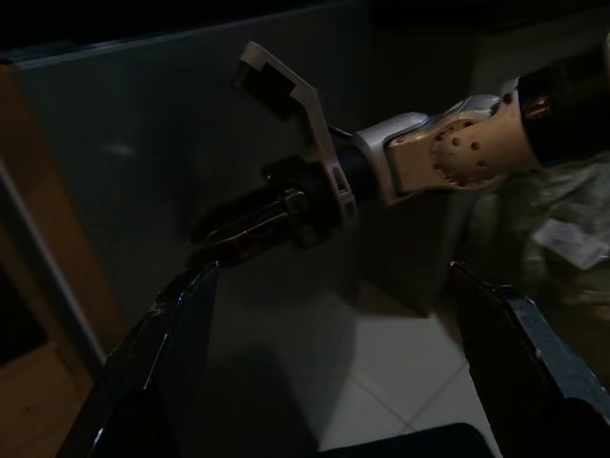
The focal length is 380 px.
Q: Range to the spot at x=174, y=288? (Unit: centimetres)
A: 8.7 centimetres
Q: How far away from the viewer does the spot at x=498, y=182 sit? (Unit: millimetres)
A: 278 millimetres
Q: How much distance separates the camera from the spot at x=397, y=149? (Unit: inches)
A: 11.2 inches
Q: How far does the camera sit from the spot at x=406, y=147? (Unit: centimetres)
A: 28.2 centimetres
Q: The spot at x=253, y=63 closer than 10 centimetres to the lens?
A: no
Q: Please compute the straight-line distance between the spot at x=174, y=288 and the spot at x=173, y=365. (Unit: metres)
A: 0.019 metres
